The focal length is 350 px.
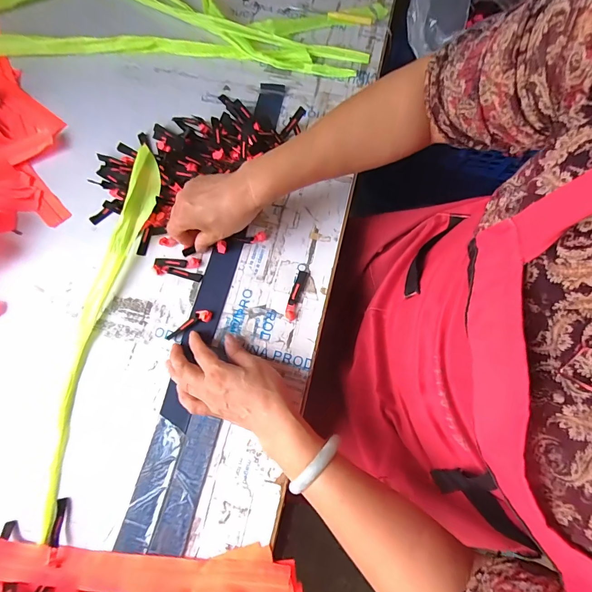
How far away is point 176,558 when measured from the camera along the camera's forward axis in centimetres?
37.2

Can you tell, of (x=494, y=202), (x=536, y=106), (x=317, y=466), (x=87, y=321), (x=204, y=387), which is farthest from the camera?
(x=87, y=321)

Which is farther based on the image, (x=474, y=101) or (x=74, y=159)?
(x=74, y=159)

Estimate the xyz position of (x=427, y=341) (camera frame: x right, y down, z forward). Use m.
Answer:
(0.137, 0.047, 0.363)

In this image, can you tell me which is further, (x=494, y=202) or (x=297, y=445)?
(x=297, y=445)

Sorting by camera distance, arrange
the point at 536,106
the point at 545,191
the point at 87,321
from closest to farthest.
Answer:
the point at 545,191 → the point at 536,106 → the point at 87,321

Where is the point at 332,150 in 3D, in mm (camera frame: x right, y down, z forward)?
(38, -151, 363)

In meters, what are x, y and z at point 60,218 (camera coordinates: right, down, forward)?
(-0.329, -0.108, 0.487)

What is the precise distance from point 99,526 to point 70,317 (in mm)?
249

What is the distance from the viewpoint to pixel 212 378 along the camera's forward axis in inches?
14.48

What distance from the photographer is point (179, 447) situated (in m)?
0.41

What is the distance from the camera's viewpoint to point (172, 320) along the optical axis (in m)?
0.45

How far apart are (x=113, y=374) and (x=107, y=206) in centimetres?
23.0

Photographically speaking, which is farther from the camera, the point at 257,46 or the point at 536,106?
the point at 257,46

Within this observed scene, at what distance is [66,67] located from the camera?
0.55 m

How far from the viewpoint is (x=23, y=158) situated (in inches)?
19.84

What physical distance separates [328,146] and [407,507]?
0.36 metres

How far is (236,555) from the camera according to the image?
1.223 feet

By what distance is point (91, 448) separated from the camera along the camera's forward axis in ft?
1.36

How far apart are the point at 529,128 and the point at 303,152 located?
19.8cm

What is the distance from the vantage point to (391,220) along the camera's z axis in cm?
51.3

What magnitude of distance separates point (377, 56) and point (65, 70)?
49.0 centimetres

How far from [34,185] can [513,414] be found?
628 millimetres
